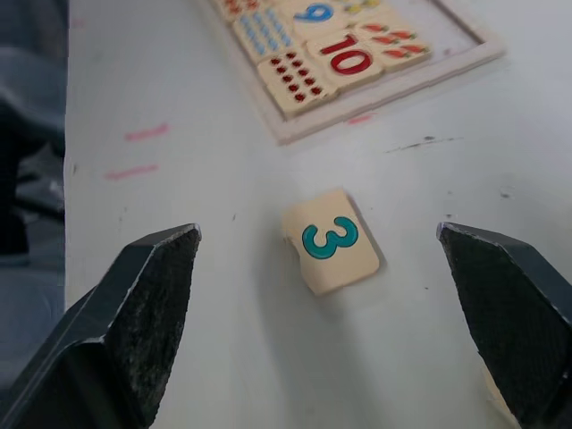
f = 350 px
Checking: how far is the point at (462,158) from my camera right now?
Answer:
about 15.1 centimetres
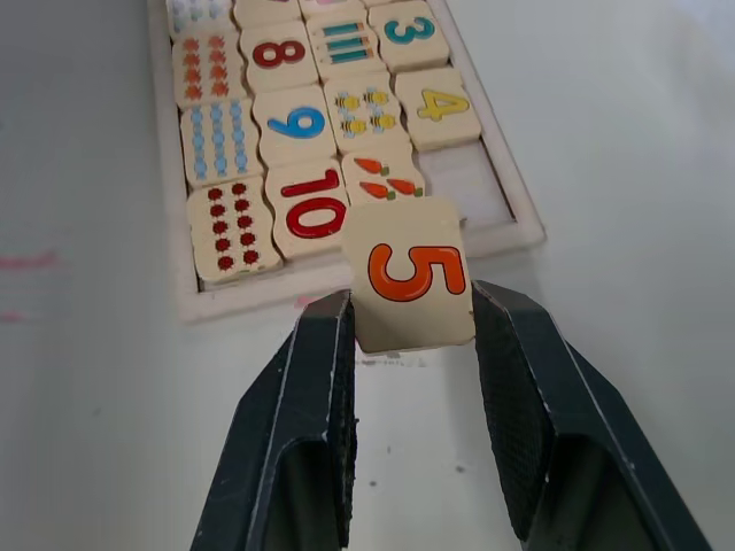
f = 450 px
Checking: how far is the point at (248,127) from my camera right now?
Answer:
about 17.0 centimetres
